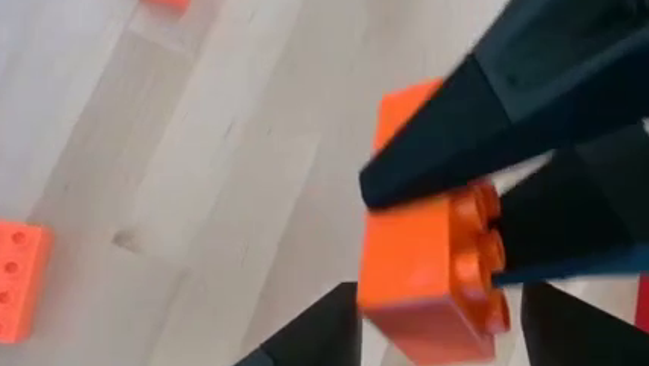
Prompt: How far do the fingertips need to slide left or right to match up with the orange block at pixel (2, 274)?
[A] 22.2cm to the left
[B] 22.2cm to the right
Response: A

Prompt: How far must you still advance to be level with the orange block at pixel (2, 274)?
[A] 14.2cm
[B] 8.9cm
Response: A

